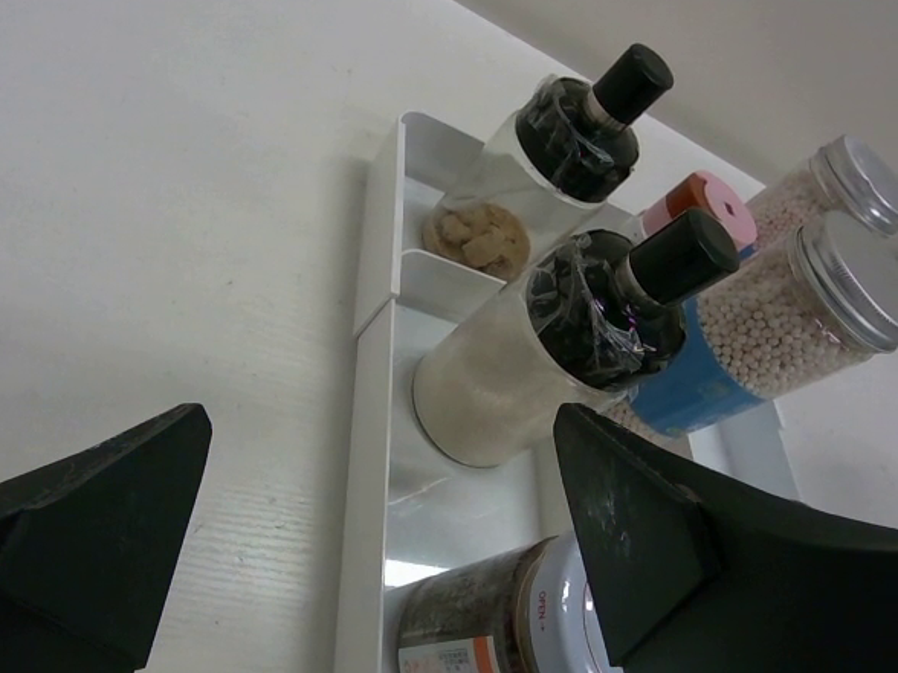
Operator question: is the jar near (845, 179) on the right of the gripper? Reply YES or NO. YES.
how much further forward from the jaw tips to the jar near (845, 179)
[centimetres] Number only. 17.3
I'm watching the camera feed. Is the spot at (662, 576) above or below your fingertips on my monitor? Below.
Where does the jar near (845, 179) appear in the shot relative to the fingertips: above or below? Above.
